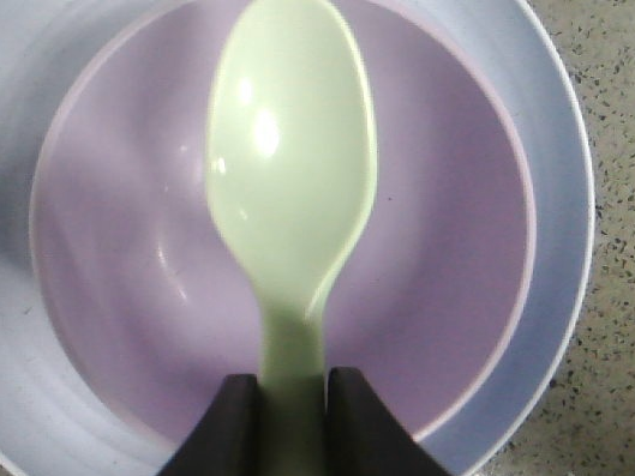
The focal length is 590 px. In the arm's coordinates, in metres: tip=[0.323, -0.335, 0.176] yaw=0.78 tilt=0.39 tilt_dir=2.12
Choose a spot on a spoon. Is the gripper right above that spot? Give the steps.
Spoon: pixel (291, 125)
Going straight down, the gripper lands at: (291, 409)
Gap right in the image ≈ -0.002 m
Gap up in the image ≈ 0.054 m
Image right, in the arm's axes = (cos(yaw), sin(yaw)) = (cos(0.78), sin(0.78)) = (0.711, 0.703)
Image up, in the arm's axes = (-sin(yaw), cos(yaw)) = (-0.703, 0.711)
Move = gap right × image right + gap up × image up = -0.002 × (0.711, 0.703) + 0.054 × (-0.703, 0.711) = (-0.039, 0.037) m
Target = tip + move = (0.323, -0.335) + (-0.039, 0.037) = (0.284, -0.298) m
Length of the move = √((-0.039)² + 0.037²) = 0.054 m
Lined up (within 0.02 m)? 0.054 ≥ 0.02, so no
